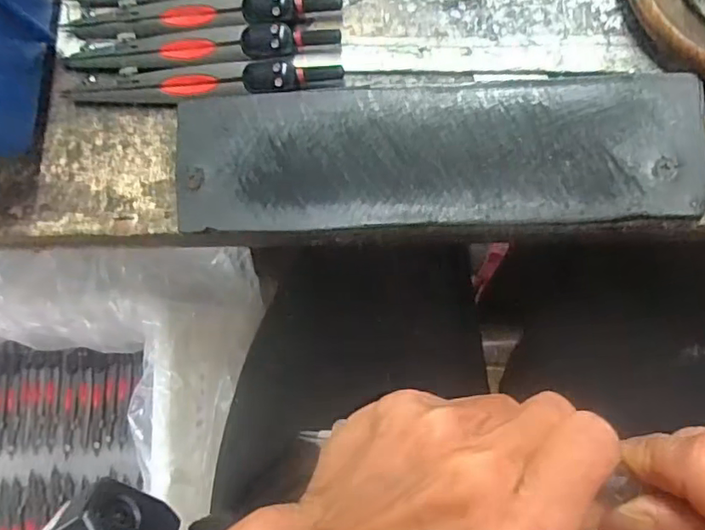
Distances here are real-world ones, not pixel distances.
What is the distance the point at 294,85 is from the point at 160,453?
27.3 centimetres

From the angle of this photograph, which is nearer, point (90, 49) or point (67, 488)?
point (90, 49)

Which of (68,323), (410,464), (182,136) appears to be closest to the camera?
(410,464)

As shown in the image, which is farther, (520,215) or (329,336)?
(329,336)

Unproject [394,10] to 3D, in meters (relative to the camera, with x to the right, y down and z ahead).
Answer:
(0.019, -0.113, 0.254)

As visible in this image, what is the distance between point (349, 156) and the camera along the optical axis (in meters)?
0.238

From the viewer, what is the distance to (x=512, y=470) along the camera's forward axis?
15.3cm

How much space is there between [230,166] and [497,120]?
113 mm

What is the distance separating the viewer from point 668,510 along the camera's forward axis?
0.171 meters

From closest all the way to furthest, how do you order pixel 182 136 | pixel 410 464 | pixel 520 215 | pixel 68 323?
1. pixel 410 464
2. pixel 520 215
3. pixel 182 136
4. pixel 68 323

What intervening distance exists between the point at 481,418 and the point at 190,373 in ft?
0.976

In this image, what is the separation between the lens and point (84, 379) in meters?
0.613

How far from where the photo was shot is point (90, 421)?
606mm

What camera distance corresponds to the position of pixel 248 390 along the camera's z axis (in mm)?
396

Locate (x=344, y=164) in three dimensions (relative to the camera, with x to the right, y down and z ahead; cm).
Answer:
(-0.3, -4.2, 23.8)

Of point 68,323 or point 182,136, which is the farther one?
point 68,323

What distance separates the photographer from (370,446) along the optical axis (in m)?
0.180

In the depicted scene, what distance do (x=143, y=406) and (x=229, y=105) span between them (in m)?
0.244

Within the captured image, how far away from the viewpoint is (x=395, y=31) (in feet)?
0.833

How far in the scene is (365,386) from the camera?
0.406m

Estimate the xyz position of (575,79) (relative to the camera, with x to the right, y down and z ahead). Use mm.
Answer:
(90, -74, 229)

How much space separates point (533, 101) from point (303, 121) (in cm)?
9.5

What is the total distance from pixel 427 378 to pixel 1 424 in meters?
0.487
